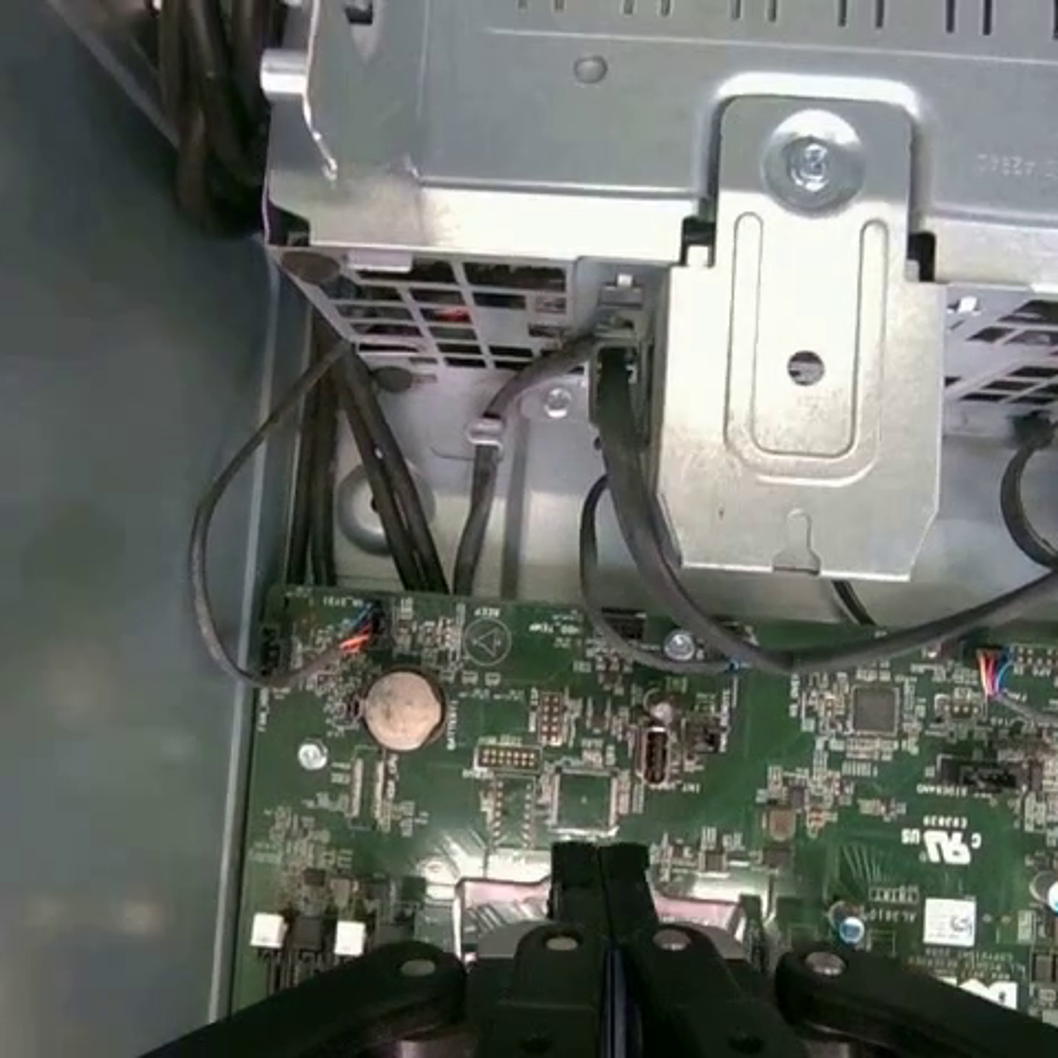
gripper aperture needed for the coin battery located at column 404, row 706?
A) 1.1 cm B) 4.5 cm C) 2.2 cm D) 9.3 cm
C
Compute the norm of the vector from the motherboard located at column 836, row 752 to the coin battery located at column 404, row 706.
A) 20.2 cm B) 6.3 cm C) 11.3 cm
C
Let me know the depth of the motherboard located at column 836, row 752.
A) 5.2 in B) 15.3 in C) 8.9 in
C
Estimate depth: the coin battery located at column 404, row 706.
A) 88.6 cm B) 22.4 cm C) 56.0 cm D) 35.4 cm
B
